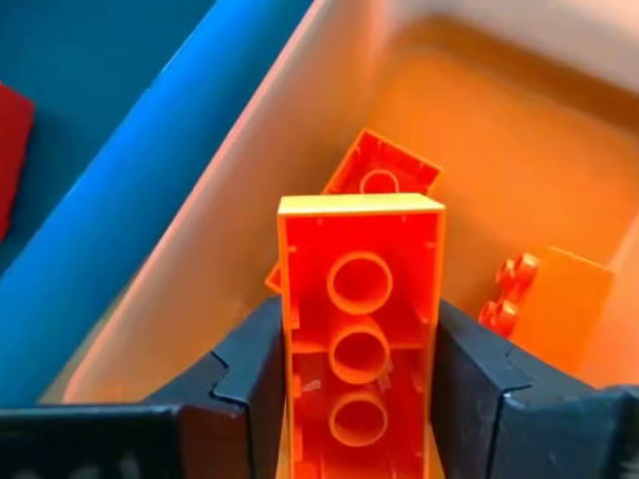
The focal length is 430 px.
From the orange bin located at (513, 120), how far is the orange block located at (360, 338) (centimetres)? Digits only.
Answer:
12.7
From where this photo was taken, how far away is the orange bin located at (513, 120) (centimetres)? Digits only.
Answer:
17.1
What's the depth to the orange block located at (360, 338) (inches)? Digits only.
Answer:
3.4
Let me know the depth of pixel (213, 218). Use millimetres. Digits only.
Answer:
130
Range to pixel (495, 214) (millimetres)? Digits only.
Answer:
166
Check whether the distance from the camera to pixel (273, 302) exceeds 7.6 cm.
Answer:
yes
